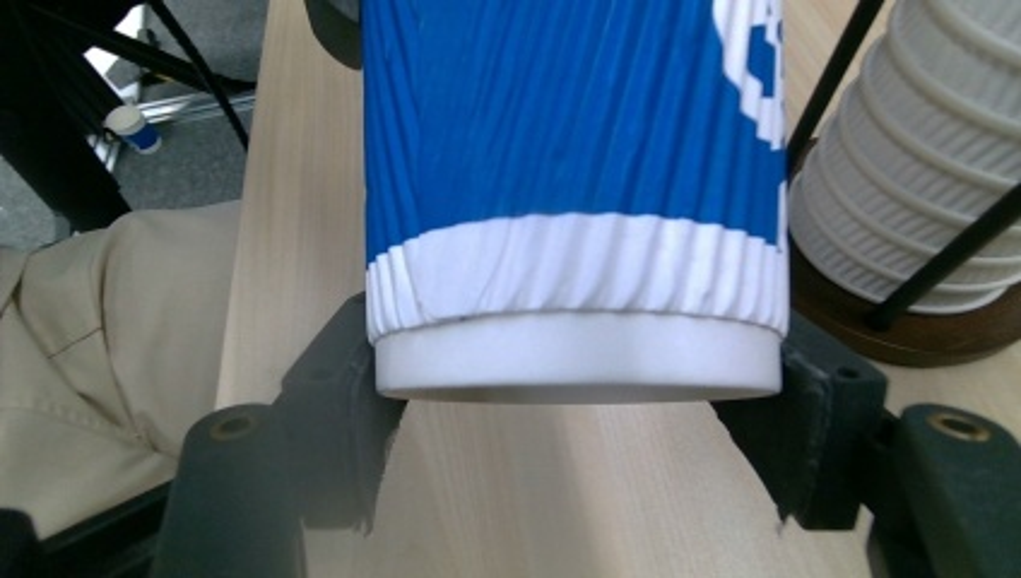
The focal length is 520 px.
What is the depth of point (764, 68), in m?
0.065
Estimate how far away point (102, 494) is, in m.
0.269
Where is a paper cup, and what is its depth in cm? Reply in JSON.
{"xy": [576, 282], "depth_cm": 5.8}
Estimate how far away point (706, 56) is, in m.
0.061
